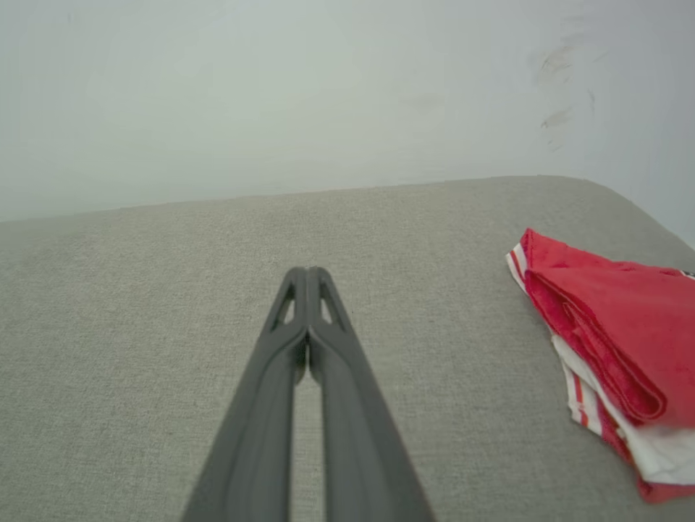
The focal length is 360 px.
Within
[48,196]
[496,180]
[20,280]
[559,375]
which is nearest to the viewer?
[559,375]

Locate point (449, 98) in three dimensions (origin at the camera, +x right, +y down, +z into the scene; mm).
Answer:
(161, -258, 578)

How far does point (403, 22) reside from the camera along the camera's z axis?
0.52 meters

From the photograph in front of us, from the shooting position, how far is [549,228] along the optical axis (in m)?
0.38

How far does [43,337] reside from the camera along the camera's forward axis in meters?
0.27

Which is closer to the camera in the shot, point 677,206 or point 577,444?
point 577,444

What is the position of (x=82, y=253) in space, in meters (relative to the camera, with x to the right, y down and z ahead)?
(-0.312, -0.009, 0.380)

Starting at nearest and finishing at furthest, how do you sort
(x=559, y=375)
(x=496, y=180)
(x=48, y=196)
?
(x=559, y=375) → (x=496, y=180) → (x=48, y=196)

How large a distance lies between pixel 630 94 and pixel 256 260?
63.6cm

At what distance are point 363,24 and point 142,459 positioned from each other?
58.2 centimetres

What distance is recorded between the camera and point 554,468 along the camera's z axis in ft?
0.67

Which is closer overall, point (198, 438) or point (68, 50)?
point (198, 438)

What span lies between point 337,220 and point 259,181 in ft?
0.98

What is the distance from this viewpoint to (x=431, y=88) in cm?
56.9

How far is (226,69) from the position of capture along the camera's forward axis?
53.4 centimetres

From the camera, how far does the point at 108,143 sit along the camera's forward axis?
1.926 ft

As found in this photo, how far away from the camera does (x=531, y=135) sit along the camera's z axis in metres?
0.62

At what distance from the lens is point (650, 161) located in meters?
0.65

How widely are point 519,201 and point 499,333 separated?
21.8cm

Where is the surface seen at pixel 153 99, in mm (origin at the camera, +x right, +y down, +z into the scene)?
(-325, -271, 551)

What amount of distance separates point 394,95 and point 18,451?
612mm

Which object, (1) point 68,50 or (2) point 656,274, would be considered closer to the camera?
(2) point 656,274

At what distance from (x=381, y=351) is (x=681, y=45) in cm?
66.8
